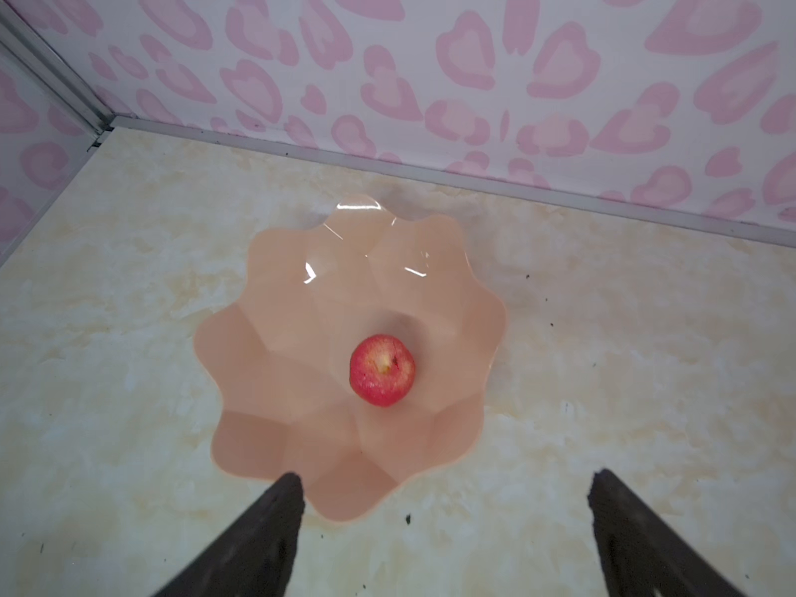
- Is this statement true or false: the apple is larger than the peach-pink fruit bowl at pixel (368, 274) in real life?
= false
- Suppose the peach-pink fruit bowl at pixel (368, 274) and the apple traded containers that were each made to measure. Which would end up with spare room, the apple or the peach-pink fruit bowl at pixel (368, 274)?
= the apple
